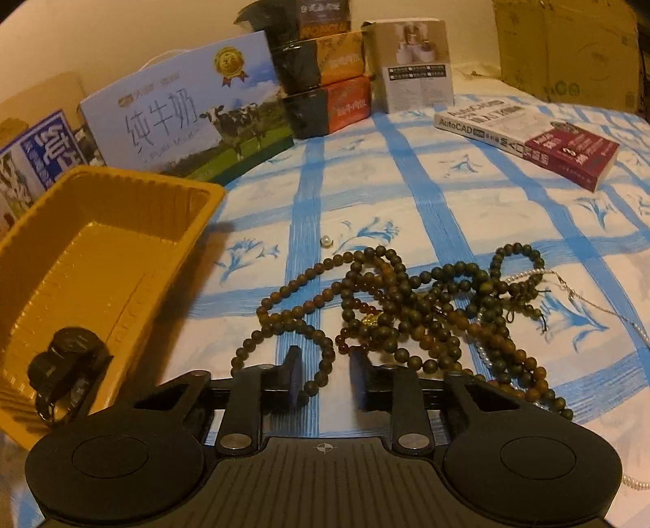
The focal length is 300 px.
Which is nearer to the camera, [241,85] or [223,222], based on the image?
[223,222]

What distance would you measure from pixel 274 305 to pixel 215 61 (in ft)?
1.100

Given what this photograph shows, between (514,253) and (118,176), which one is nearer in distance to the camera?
(514,253)

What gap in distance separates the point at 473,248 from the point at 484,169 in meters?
0.145

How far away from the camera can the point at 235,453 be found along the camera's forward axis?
0.053m

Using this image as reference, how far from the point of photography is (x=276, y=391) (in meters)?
0.085

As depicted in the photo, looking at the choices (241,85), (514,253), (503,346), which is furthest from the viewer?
(241,85)

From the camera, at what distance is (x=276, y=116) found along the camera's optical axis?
0.411 metres

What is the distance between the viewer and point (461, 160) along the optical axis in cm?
31.3

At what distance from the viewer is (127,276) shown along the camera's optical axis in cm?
25.7

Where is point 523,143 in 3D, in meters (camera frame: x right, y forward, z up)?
(0.246, 0.288, 0.170)

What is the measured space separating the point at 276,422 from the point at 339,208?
201mm

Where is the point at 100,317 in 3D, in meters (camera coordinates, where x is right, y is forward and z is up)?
(-0.204, 0.221, -0.033)

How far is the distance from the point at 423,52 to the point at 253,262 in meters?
0.478

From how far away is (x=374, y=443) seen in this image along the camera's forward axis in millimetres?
57

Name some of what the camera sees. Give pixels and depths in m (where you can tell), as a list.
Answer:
- thin silver chain (588, 303)
- blue-checked cloth (447, 190): 0.272 m
- tray (121, 178): 0.260 m
- loose pearl (326, 241): 0.251 m
- white pearl strand (535, 271)

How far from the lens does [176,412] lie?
0.207 feet

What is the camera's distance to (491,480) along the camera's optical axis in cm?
4.1
